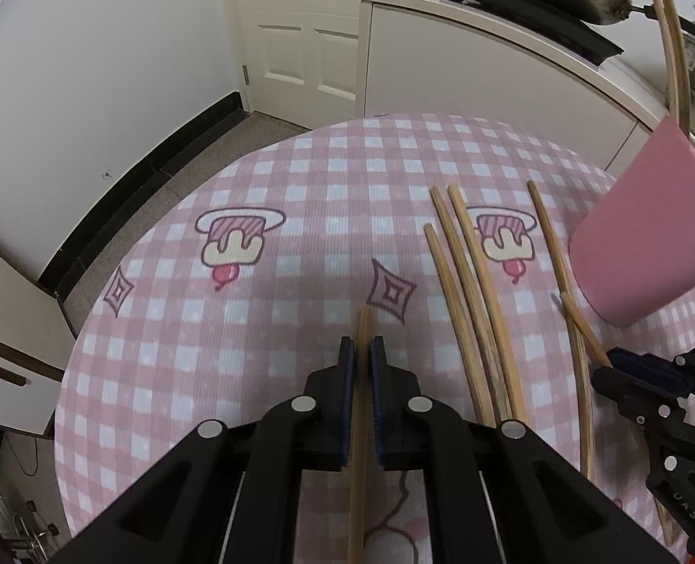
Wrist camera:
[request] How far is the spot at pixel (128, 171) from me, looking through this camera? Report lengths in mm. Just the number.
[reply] 1022
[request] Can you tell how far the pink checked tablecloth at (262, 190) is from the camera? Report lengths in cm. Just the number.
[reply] 17.0
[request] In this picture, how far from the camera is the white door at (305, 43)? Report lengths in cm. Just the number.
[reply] 87.4
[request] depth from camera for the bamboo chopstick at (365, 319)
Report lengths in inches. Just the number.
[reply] 5.3
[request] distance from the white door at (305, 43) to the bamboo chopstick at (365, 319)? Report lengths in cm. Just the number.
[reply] 119.0
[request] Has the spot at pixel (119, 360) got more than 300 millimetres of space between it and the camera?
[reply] no
